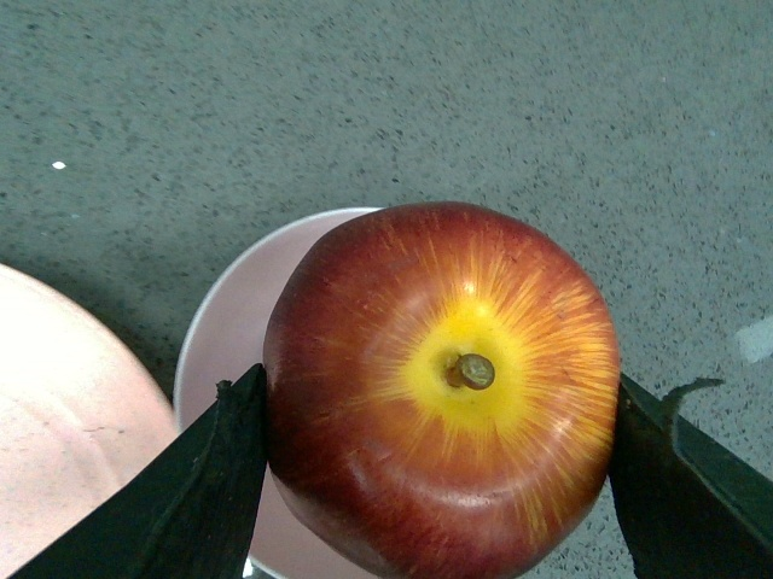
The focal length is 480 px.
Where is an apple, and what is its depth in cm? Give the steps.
Position in the image: (441, 358)
Endpoints: (268, 390), (617, 390)
Apparent size = 617 - 268 = 349 px
Physical size ≈ 6.4 cm
Distance = focal length · physical size / apparent size = 480 · 6.4 / 349 = 8.8 cm
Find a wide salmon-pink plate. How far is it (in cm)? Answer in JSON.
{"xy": [221, 332], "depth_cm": 14.9}
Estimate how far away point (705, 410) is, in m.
0.219
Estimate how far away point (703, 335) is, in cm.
23.0
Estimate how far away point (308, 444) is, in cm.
8.2
